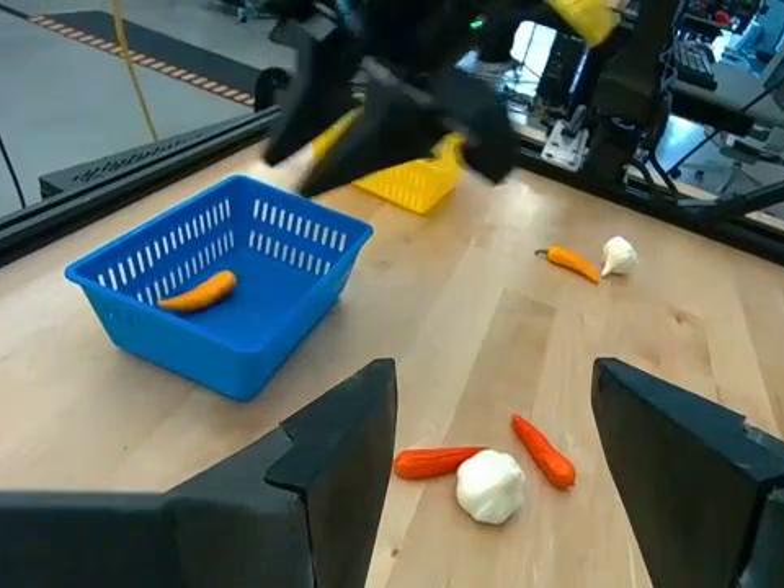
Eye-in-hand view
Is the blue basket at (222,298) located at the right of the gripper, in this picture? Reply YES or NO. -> NO
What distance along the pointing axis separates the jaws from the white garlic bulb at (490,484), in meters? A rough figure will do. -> 0.13 meters
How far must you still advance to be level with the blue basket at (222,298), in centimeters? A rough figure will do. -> 24 centimeters
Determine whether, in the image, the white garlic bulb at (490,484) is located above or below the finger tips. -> below
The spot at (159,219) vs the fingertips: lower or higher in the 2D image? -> higher
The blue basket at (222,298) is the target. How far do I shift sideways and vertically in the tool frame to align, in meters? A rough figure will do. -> 0.16 meters left; 0.07 meters down
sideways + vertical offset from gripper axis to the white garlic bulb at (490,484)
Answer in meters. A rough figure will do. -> 0.01 meters right; 0.13 meters down
